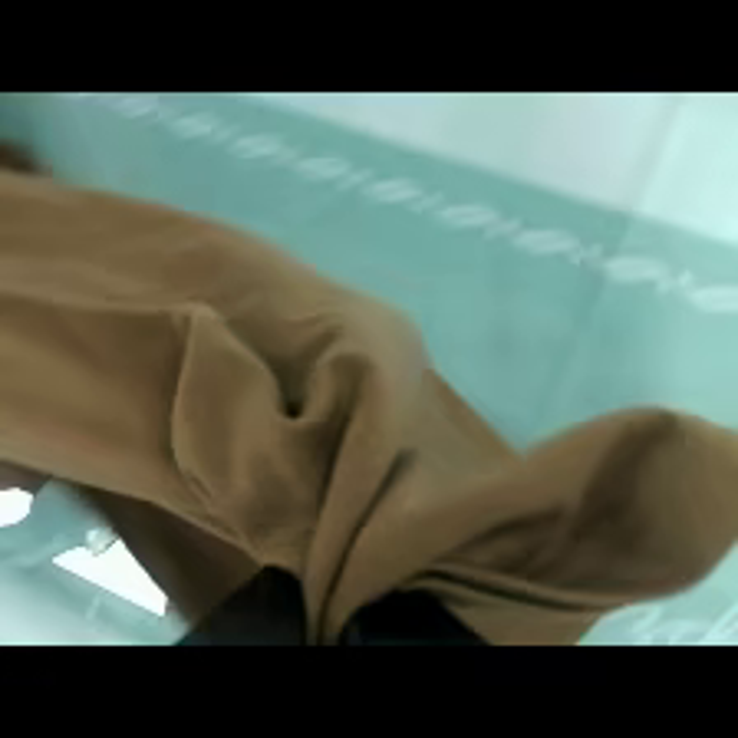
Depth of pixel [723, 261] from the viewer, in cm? Approximately 29.2 cm
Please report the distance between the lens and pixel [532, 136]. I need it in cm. Approximately 31.2 cm
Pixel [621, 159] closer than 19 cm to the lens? No
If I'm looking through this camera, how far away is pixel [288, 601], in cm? Approximately 15.1 cm
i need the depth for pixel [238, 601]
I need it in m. Approximately 0.150 m
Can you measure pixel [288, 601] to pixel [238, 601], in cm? Approximately 1.0 cm
